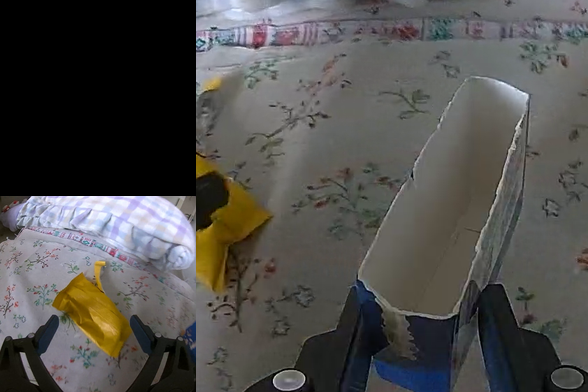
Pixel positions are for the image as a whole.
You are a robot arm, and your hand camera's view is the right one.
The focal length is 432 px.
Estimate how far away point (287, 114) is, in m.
0.266
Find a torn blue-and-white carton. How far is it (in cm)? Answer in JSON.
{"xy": [453, 215], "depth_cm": 12.1}
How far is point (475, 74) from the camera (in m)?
0.251
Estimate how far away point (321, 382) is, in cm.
7.9
